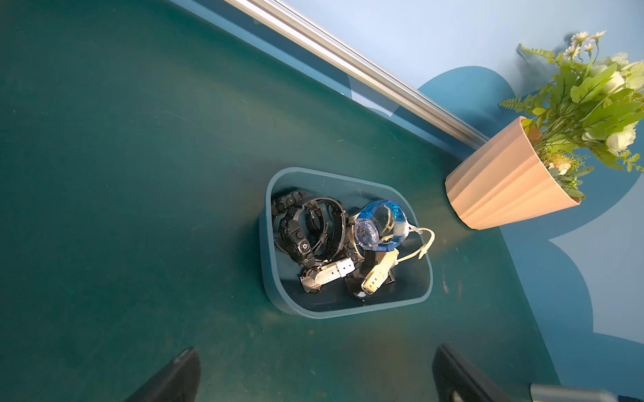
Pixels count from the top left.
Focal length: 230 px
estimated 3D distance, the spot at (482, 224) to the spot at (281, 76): 527 millimetres.
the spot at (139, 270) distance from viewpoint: 208 millimetres.
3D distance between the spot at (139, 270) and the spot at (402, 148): 520 millimetres.
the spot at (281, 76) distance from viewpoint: 423 millimetres.
